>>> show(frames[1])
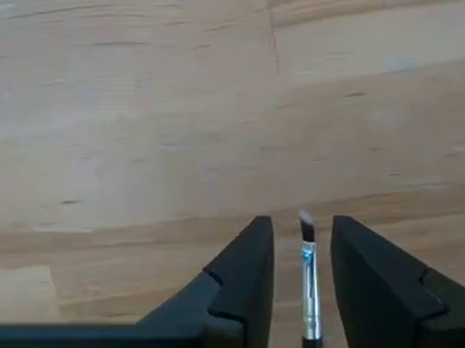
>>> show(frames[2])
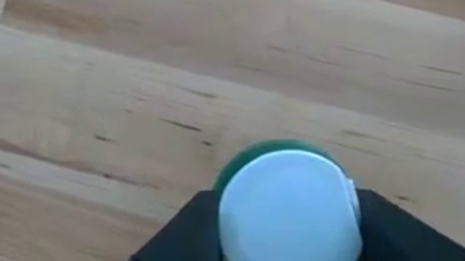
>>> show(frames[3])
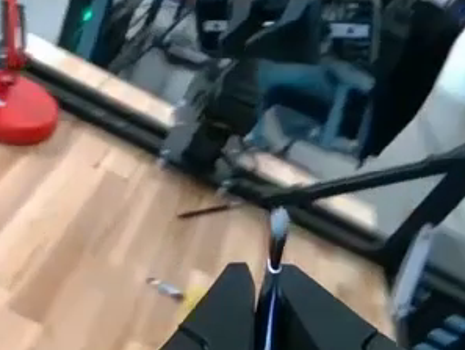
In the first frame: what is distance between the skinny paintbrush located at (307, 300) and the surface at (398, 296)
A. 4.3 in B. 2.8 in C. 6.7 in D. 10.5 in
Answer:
B
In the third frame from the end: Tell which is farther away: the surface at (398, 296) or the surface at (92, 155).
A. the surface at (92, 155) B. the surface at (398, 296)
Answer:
A
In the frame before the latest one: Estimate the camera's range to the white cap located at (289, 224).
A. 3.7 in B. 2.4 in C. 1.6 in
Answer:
A
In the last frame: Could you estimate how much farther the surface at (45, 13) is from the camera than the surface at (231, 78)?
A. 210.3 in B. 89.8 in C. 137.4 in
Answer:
B
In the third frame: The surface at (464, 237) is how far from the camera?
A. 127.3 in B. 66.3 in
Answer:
A
